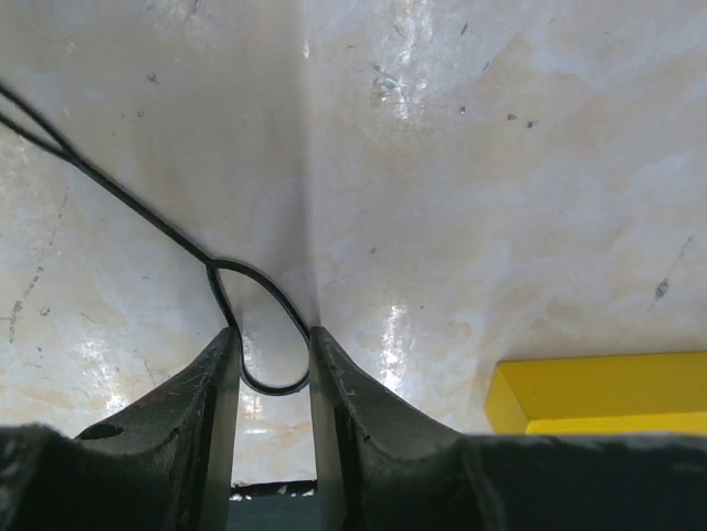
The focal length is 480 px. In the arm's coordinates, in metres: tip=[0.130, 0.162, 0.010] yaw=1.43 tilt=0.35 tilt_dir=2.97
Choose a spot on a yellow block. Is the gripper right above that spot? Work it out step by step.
Yellow block: at (682, 393)
Going straight down, the gripper lands at: (274, 331)
Gap right in the picture ≈ 0.126 m
Gap up in the picture ≈ -0.013 m
Picture right, in the arm's axes = (cos(yaw), sin(yaw)) = (cos(1.43), sin(1.43)) = (0.140, 0.990)
Picture up, in the arm's axes = (-sin(yaw), cos(yaw)) = (-0.990, 0.140)
Move = gap right * picture right + gap up * picture up = 0.126 * (0.140, 0.990) + (-0.013) * (-0.990, 0.140) = (0.031, 0.123) m
Goal = tip + move = (0.130, 0.162) + (0.031, 0.123) = (0.161, 0.285) m
Length of the move = sqrt(0.031^2 + 0.123^2) = 0.127 m
Lined up (within 0.02 m)? 0.127 >= 0.02, so no
